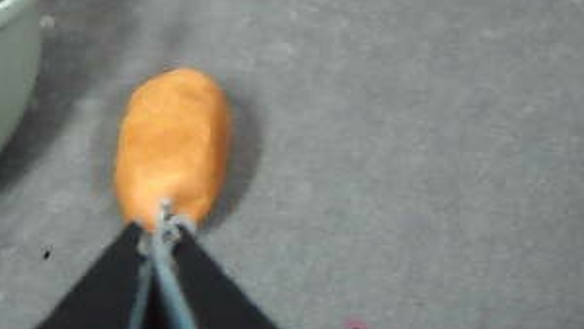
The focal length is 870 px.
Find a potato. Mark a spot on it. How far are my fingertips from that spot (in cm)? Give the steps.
Where the fingertips would meet: at (162, 240), depth ≈ 13.4 cm
Potato: at (172, 146), depth ≈ 42.0 cm
Ahead = object depth − fingertip depth = 42.0 − 13.4 = 28.6 cm
Right of the fingertips ≈ 0.4 cm
Down from the fingertips ≈ 1.1 cm
Straight-line distance = √(ahead² + right² + down²) = √(28.6² + 0.4² + 1.1²) = 28.6 cm
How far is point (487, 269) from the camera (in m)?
0.410
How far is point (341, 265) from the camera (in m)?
0.423
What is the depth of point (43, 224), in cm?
46.4
